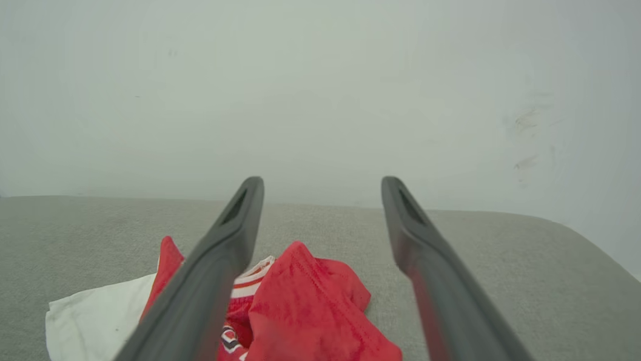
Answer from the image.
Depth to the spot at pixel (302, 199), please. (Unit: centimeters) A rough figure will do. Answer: 71 cm
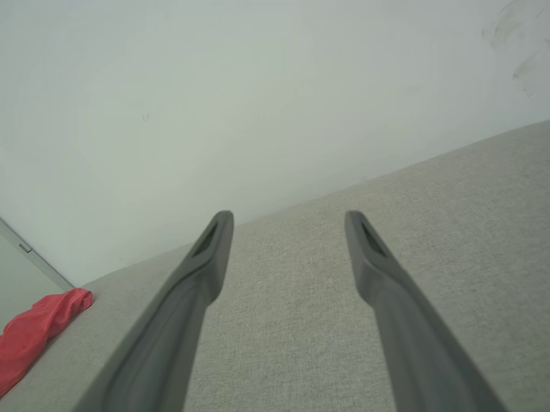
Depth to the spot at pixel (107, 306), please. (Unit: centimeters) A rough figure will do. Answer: 48 cm
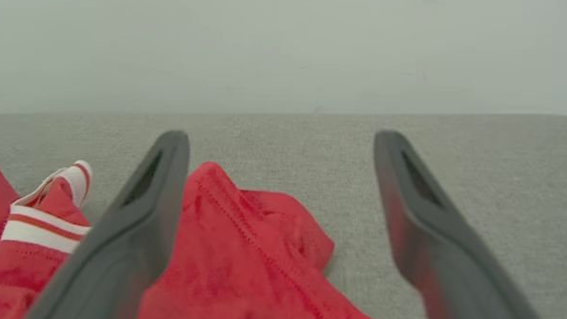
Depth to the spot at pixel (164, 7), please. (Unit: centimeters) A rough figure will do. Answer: 61 cm
